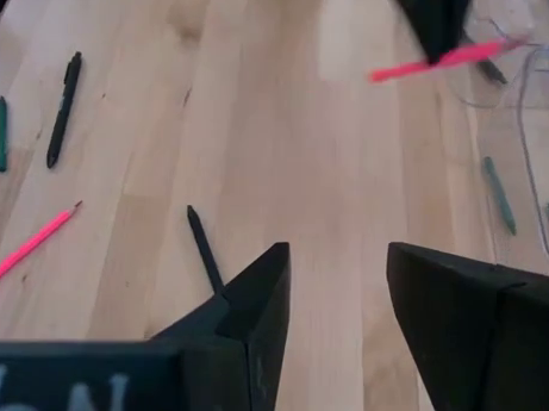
How deep is the pink pencil at pixel (8, 263) relative to the fingertips, in the gripper's pointing direction?
=> 19.8 centimetres
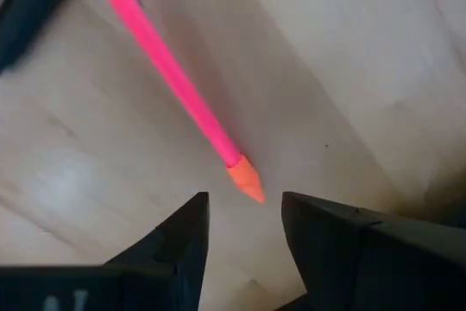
How deep is the pink pencil relative to the fingertips, in the gripper's pointing direction?
=> 1.8 centimetres
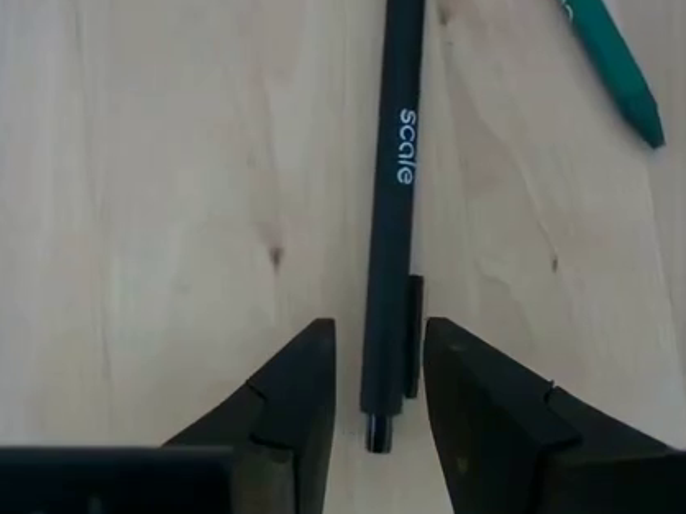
How deep is the pen at pixel (388, 350) relative to the fingertips, in the gripper's pointing direction?
=> 1.2 centimetres
